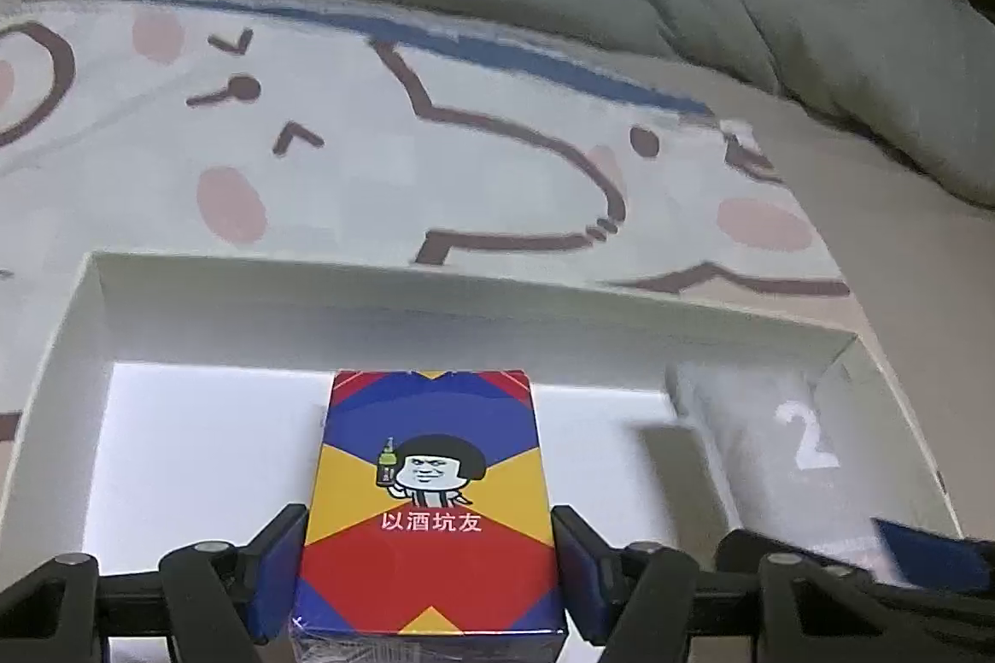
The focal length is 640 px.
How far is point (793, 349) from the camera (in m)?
0.251
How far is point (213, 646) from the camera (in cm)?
7.1
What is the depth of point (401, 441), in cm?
15.6
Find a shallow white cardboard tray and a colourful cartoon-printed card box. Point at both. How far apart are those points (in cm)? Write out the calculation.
Shallow white cardboard tray: at (56, 344), depth ≈ 14.6 cm
Colourful cartoon-printed card box: at (426, 506), depth ≈ 14.1 cm
Offset in the image plane ≈ 10.3 cm
Depth offset = 14.6 − 14.1 = 0.5 cm
Total distance = √(offset in the image plane² + depth offset²) = √(10.3² + 0.5²) = 10.3 cm
